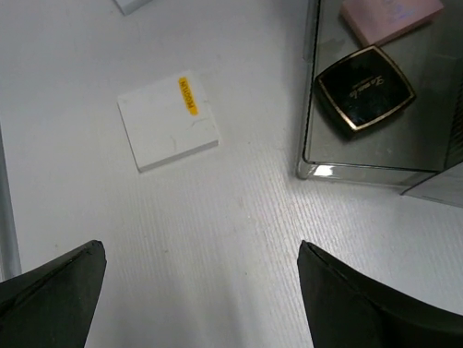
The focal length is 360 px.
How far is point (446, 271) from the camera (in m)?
0.297
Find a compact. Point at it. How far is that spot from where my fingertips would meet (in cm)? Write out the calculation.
Where the fingertips would meet: at (200, 250), depth ≈ 14.9 cm
Compact: at (362, 90), depth ≈ 30.6 cm
Ahead = object depth - fingertip depth = 30.6 - 14.9 = 15.7 cm
Right of the fingertips ≈ 13.1 cm
Down from the fingertips ≈ -11.9 cm
Straight-line distance = √(ahead² + right² + down²) = √(15.7² + 13.1² + (-11.9)²) = 23.7 cm
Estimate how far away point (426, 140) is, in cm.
31.7
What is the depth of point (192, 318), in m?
0.307
